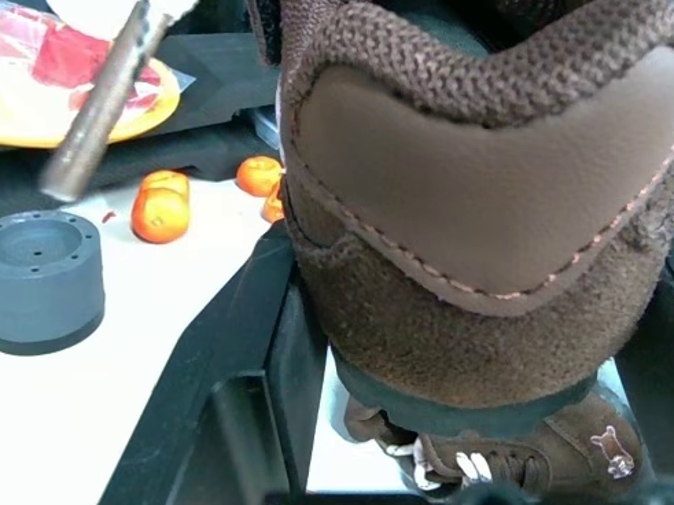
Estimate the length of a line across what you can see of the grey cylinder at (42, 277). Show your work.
Real span ~ 8.6 cm
Edge pixels: (42, 210), (42, 353)
Apparent span = 353 - 210 = 143 px
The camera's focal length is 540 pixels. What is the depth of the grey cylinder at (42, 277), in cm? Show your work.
Depth = focal length * real span / apparent span = 540 * 8.6 / 143 = 32.5 cm
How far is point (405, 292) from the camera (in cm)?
6.2
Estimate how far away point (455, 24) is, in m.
0.079
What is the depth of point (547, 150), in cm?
5.4
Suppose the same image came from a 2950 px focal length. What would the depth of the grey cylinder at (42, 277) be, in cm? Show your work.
Depth = focal length * real span / apparent span = 2950 * 8.6 / 143 = 177.4 cm
